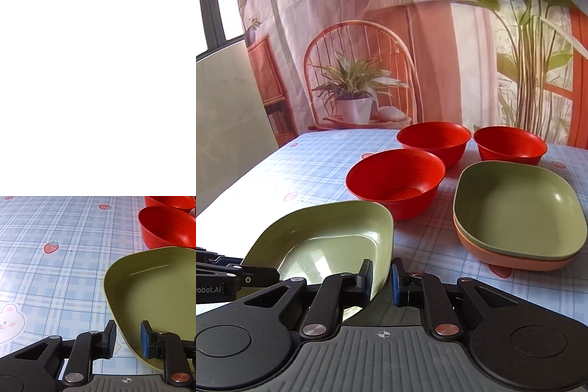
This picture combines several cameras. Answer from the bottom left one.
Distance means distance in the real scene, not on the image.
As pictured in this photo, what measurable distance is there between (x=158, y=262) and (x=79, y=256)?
0.134m

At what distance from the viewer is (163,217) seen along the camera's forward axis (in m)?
0.288

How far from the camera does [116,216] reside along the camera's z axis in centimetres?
34.7

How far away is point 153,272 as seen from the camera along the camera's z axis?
18.3 centimetres

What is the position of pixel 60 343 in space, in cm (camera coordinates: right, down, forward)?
(-2.0, 2.6, 9.2)

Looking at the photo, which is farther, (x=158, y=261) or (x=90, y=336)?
(x=158, y=261)

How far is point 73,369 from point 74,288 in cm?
17.8

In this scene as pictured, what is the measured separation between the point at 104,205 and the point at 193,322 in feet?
1.085

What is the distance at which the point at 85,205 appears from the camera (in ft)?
1.233

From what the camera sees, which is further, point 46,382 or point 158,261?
point 158,261

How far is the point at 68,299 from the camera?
23.1cm

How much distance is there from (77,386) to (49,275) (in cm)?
21.2

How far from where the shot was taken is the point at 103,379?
0.204ft

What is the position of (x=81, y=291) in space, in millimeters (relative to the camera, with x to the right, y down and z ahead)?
(-21, -3, 238)

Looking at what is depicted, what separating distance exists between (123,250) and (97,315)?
12.5 cm

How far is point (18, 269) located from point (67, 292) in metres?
0.094

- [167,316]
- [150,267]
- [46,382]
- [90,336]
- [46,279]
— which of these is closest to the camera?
[46,382]

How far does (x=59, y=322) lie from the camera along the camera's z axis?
0.212 metres

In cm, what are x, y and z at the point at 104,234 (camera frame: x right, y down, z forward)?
(0.9, -10.4, 30.9)

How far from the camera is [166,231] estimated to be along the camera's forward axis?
29.8 centimetres

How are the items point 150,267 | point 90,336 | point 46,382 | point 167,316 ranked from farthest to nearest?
point 150,267, point 167,316, point 90,336, point 46,382

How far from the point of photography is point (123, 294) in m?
0.166
